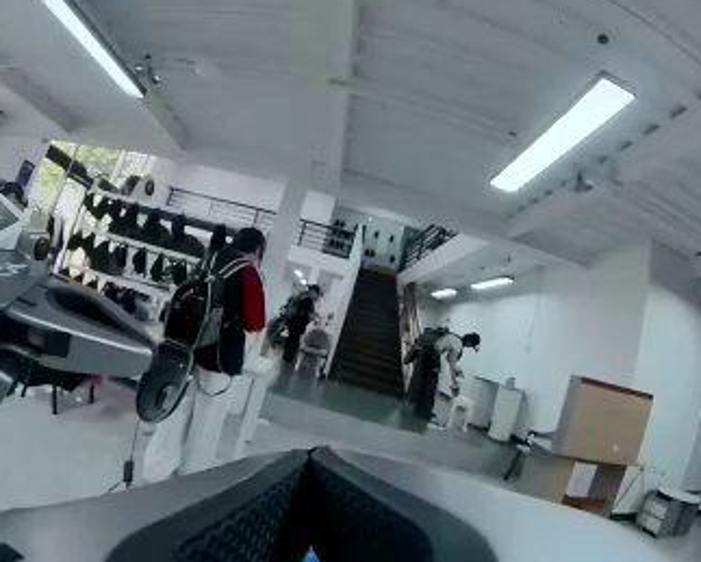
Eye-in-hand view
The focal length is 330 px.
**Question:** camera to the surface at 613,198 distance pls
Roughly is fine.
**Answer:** 247 cm

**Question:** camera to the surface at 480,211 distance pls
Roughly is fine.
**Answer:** 354 cm

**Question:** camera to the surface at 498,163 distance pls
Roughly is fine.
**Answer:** 262 cm

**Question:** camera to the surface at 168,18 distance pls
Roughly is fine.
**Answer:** 170 cm

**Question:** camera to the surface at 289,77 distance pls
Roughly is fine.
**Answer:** 220 cm

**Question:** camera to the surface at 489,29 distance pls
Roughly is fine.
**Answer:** 146 cm

